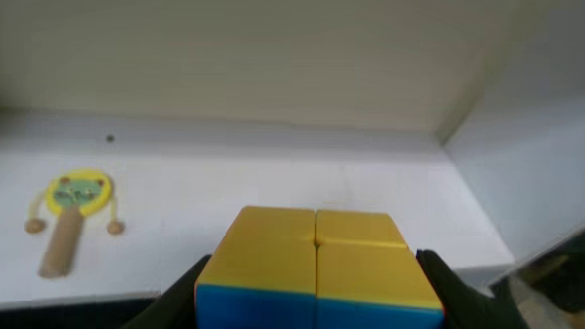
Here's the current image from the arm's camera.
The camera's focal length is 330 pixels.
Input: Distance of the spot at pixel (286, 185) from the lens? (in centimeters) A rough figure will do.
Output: 36 centimetres
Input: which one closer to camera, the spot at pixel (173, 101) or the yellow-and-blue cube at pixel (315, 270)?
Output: The yellow-and-blue cube at pixel (315, 270)
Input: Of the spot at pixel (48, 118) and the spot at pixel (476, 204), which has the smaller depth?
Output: The spot at pixel (48, 118)
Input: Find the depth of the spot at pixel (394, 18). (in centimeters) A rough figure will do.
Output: 34 centimetres
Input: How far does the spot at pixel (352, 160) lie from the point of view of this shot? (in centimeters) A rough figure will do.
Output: 41 centimetres
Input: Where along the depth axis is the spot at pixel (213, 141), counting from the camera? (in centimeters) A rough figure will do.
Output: 38 centimetres
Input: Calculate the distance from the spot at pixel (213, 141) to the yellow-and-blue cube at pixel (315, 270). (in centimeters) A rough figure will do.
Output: 32 centimetres
